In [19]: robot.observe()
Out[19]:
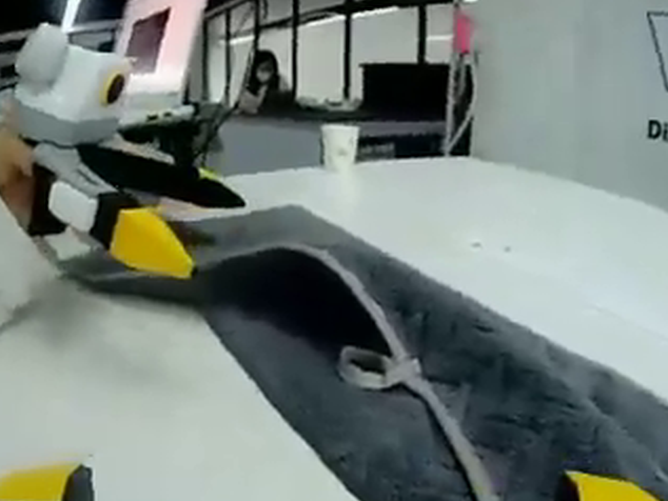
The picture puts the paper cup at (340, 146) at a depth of 80.9 centimeters.
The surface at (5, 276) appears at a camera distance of 25.2 centimeters.
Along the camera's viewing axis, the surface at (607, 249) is 47.7 centimeters out.
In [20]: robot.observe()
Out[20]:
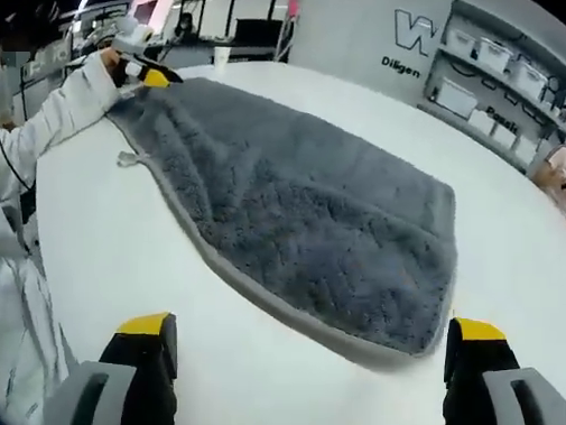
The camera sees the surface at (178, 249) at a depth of 17.2 centimeters.
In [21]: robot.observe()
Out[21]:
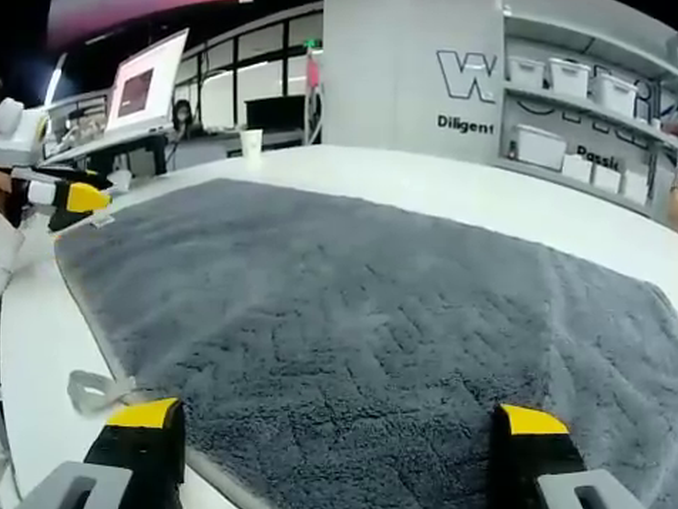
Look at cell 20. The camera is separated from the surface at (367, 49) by 212.3 centimeters.
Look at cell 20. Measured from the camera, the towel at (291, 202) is 22.6 centimeters away.
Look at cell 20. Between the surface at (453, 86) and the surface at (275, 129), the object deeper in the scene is the surface at (453, 86).
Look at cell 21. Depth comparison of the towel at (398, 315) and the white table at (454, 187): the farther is the white table.
